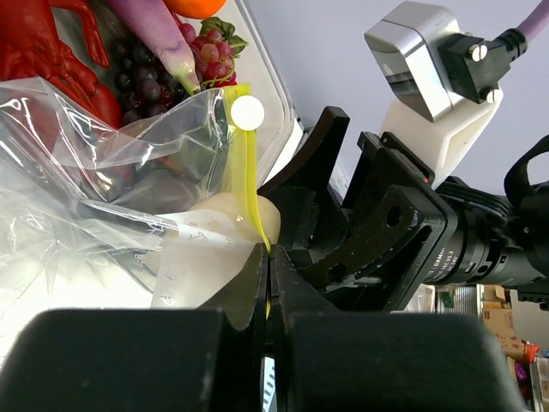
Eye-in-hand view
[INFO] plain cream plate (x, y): not in frame
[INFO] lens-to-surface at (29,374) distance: 29 mm
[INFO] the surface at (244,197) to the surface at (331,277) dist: 52 mm
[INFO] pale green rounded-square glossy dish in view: false
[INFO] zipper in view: true
